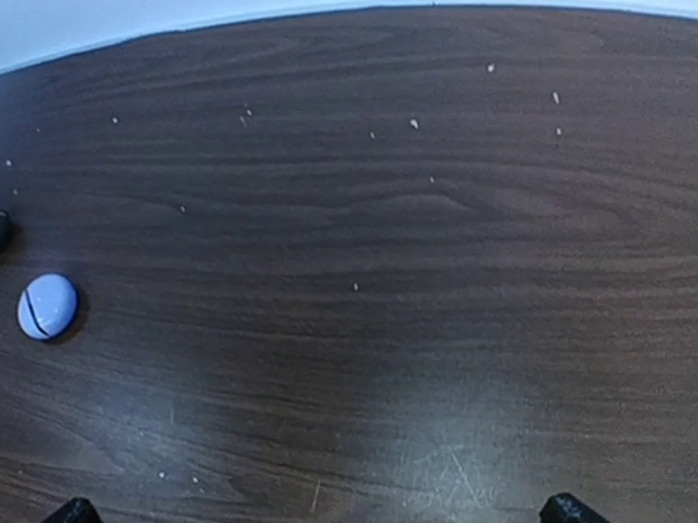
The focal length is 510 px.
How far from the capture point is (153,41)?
499mm

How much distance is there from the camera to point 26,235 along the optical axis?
0.39 meters

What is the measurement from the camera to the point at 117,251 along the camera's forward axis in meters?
0.36

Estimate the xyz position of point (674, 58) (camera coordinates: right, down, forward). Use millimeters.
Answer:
(286, -175, 361)

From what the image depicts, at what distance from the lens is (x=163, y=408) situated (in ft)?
0.95

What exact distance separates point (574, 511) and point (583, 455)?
7.08 inches

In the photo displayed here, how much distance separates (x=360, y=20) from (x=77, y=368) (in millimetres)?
381

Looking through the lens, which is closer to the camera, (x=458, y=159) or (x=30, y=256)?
(x=458, y=159)

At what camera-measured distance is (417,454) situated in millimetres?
253

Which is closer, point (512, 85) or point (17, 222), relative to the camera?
point (512, 85)

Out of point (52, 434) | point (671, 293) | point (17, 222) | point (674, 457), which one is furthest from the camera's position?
point (17, 222)

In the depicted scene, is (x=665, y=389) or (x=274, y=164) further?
(x=274, y=164)

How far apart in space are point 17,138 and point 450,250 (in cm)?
47.0

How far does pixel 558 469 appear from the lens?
236 millimetres

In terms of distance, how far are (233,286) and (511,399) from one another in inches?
7.23

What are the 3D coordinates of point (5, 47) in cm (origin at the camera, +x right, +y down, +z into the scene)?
(-47.1, -29.9, 55.4)

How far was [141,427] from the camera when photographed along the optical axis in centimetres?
28.6

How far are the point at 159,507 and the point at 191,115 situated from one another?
313 millimetres

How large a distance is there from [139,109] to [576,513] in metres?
0.47

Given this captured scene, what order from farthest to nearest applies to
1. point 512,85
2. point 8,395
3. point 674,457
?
1. point 512,85
2. point 8,395
3. point 674,457

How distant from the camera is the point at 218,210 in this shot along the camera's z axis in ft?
1.17

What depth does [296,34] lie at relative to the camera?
0.45 m

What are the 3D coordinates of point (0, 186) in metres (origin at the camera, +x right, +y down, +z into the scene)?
(-0.353, -0.077, 0.433)
